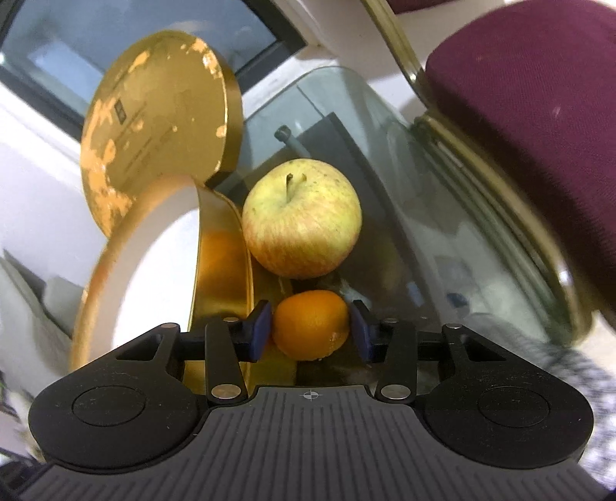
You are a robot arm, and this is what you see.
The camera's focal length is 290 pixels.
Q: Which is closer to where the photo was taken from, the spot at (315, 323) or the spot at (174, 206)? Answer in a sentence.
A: Of the spot at (315, 323) and the spot at (174, 206), nearest the camera position is the spot at (315, 323).
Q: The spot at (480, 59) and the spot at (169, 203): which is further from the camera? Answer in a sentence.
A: Between the spot at (480, 59) and the spot at (169, 203), the greater distance from the camera belongs to the spot at (169, 203).
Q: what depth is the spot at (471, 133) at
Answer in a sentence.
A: The spot at (471, 133) appears at a camera distance of 21.9cm.
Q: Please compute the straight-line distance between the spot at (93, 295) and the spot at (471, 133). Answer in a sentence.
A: The vector from the spot at (93, 295) to the spot at (471, 133) has a length of 52.6cm.
